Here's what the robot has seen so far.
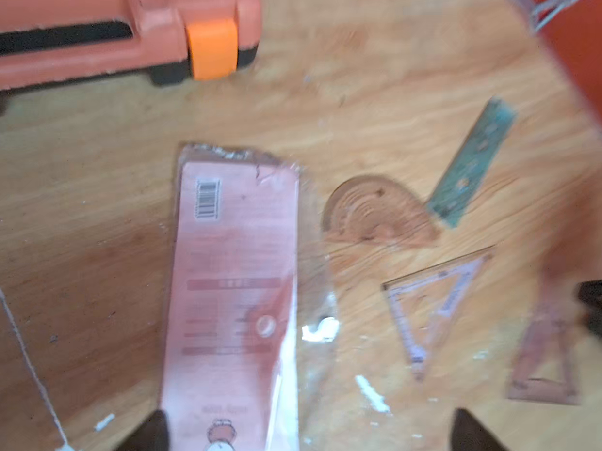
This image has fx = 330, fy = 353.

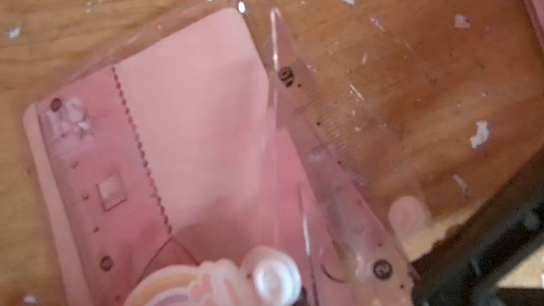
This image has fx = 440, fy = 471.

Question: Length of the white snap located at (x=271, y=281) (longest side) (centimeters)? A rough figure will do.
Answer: about 2 cm

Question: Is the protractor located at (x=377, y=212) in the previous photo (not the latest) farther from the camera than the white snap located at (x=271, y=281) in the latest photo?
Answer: yes

